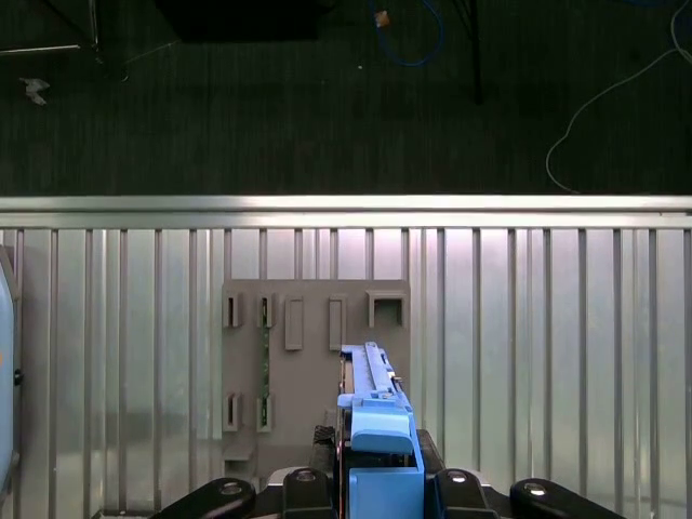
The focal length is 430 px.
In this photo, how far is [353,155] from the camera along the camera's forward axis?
1298mm

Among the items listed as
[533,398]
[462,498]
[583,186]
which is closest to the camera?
[462,498]

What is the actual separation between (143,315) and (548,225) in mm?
466

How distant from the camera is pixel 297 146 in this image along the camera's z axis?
130.0 centimetres

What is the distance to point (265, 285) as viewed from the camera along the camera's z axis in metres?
0.469

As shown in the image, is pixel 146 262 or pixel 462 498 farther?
pixel 146 262

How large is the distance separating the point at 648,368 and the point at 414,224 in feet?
1.015

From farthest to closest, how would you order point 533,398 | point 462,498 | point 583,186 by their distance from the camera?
point 583,186 > point 533,398 > point 462,498

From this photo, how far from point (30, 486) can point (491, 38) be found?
1488 mm

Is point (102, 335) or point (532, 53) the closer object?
point (102, 335)

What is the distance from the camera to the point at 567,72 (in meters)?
1.301

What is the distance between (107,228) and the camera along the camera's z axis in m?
0.480

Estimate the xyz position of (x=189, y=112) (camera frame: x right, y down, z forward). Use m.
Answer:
(-0.481, -0.466, 1.306)

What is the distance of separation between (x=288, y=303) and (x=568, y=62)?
1.306 metres

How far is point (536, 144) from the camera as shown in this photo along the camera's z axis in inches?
51.02

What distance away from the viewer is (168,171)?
1307 millimetres

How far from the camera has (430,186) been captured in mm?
1296

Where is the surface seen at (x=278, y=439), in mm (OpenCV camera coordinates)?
(-74, 191, 466)

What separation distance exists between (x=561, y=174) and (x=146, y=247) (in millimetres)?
1228

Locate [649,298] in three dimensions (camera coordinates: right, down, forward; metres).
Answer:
(0.341, 0.038, 0.477)

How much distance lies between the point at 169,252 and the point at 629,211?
1.704 ft

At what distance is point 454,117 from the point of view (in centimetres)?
129.7

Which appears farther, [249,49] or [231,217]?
[249,49]
